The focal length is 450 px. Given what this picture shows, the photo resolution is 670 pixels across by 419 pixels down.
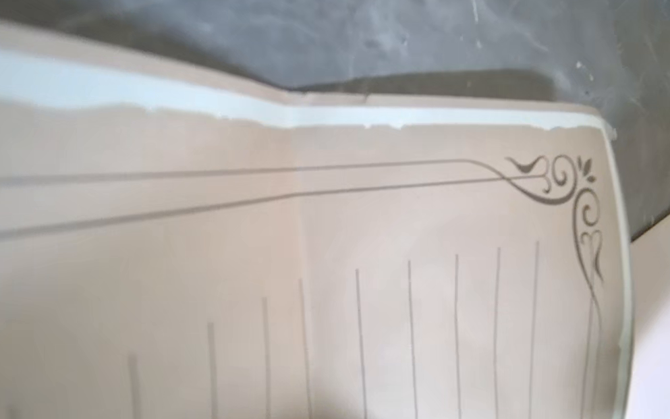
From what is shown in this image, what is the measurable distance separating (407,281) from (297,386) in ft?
0.106

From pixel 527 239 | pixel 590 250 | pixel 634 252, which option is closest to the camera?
pixel 527 239

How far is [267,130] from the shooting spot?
8.0 centimetres

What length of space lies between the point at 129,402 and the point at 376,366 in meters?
0.047

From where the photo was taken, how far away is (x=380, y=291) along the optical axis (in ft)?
0.312

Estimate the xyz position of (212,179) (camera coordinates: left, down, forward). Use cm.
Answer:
(1.9, -0.4, 7.4)

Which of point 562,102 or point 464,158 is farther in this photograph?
point 562,102

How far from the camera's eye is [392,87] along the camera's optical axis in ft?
0.320

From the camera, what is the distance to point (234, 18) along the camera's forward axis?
0.257ft

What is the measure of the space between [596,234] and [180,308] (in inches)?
5.43

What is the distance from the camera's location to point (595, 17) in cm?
15.1

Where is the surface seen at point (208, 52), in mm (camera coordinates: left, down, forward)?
(19, -23, 76)

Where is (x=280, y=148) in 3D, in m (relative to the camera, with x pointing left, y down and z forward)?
(0.009, -0.010, 0.082)

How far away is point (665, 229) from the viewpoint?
192mm

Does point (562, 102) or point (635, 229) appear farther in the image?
point (635, 229)

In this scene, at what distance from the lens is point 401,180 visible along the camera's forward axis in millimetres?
98

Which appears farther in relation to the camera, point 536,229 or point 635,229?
point 635,229

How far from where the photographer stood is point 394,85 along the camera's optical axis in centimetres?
9.8

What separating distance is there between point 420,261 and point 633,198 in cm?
12.7

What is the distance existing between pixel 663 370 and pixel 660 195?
7.8 centimetres

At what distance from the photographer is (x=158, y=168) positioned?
7.0 centimetres

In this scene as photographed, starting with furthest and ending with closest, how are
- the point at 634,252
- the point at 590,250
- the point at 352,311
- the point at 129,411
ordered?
the point at 634,252, the point at 590,250, the point at 352,311, the point at 129,411

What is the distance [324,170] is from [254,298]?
2.6cm
